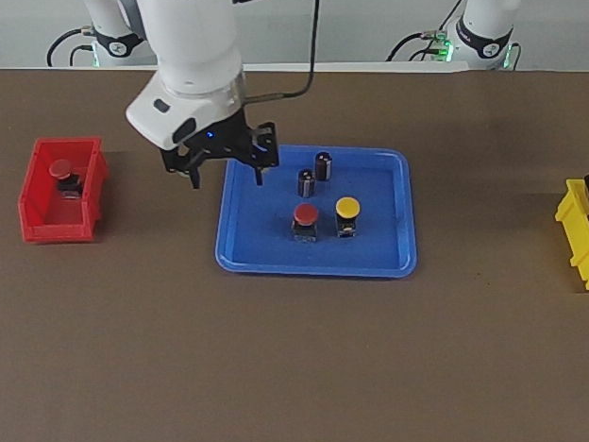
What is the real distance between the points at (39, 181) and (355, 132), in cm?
58.8
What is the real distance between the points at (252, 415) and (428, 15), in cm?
147.9
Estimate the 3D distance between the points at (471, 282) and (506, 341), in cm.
10.8
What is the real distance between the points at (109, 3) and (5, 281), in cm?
58.9
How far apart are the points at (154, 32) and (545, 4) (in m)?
1.716
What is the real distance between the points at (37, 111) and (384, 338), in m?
0.809
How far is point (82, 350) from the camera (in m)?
0.885
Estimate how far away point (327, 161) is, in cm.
105.4
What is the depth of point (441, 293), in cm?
95.2
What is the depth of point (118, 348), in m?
0.887
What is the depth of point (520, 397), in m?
0.857
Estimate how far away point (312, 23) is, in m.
1.932
